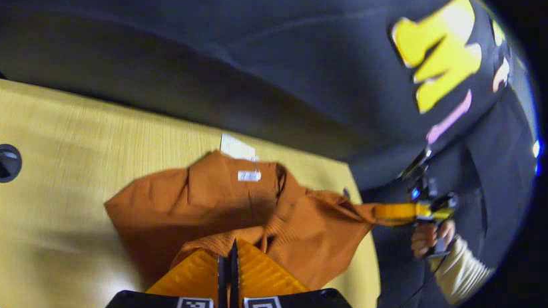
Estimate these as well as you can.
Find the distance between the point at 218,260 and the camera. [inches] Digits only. 4.1
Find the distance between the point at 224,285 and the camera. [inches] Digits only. 3.2
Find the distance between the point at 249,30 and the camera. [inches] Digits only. 7.2
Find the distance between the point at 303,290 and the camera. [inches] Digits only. 3.2
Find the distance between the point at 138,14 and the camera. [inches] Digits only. 4.8
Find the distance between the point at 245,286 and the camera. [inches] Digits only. 3.2
